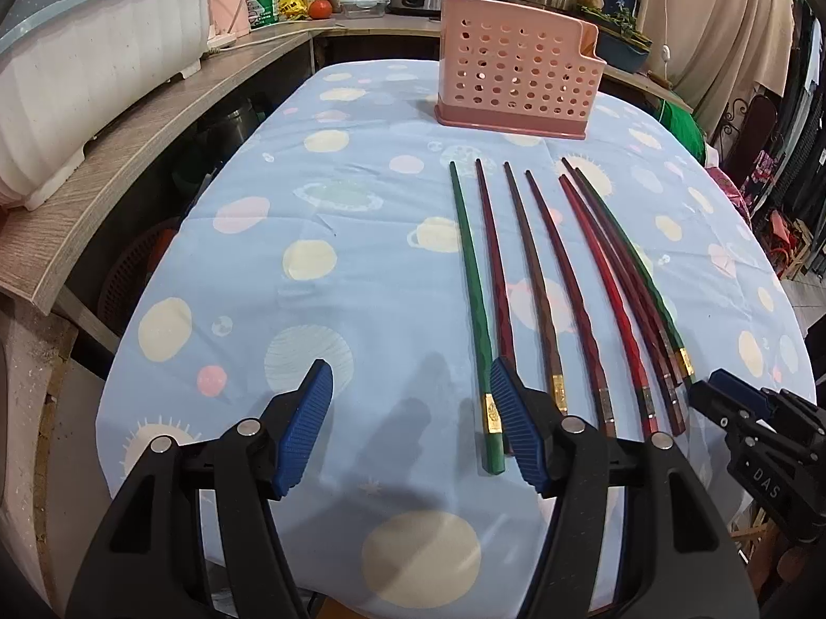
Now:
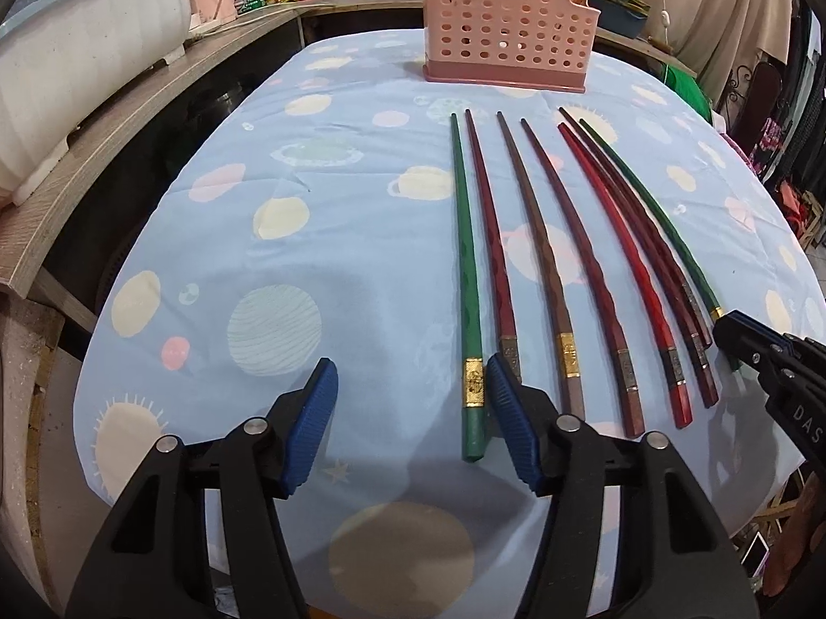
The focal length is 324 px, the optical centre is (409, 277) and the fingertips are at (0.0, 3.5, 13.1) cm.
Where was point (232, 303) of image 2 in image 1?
[267, 339]
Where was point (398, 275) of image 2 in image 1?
[419, 322]
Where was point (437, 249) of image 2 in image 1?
[452, 300]
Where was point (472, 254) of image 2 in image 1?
[482, 306]
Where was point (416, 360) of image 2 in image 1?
[434, 396]
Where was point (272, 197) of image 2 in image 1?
[299, 238]
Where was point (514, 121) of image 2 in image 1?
[520, 173]
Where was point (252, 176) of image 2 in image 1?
[277, 213]
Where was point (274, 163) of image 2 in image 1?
[297, 201]
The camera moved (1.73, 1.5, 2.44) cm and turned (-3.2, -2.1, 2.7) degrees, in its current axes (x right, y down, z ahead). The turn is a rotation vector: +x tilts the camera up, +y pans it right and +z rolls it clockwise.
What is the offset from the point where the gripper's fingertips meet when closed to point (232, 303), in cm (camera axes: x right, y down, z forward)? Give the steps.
Match in image 1: (267, 339)
Lens distortion: too large to triangulate
Estimated depth ~ 14.3 cm
Right of the camera ~ -8.8 cm
Down from the camera ~ 1.3 cm
Offset = (right, down, depth) - fingertips = (-8.8, 1.3, 14.3) - (0.0, 3.5, 13.1) = (-8.8, -2.2, 1.2) cm
Is that point where the fingertips would close? no
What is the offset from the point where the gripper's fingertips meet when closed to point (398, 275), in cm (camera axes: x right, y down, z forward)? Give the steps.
Match in image 1: (419, 322)
Lens distortion: small
Corrected for the turn = (419, 322) rotated by (3.2, 2.1, -2.7) degrees = (432, 303)
Disparity in x = 432 - 398 = 34 px
Pixels from centre = 432 - 409 = 23 px
Depth = (focal length * move right - pixels from centre * move ahead) / disparity = (324 * 1.73 - 23 * 2.44) / 34 = (560.52 - 56.12) / 34 = 504.4 / 34 = 14.8 cm
Right of the camera = (x - centre x) * depth / focal length = (398 - 409) * 14.8 / 324 = -0.5 cm
Down from the camera = (y - centre y) * depth / focal length = (275 - 277) * 14.8 / 324 = -0.1 cm
Offset = (right, down, depth) - fingertips = (-0.5, -0.1, 14.8) - (0.0, 3.5, 13.1) = (-0.5, -3.6, 1.7) cm
Is that point where the fingertips would close? no
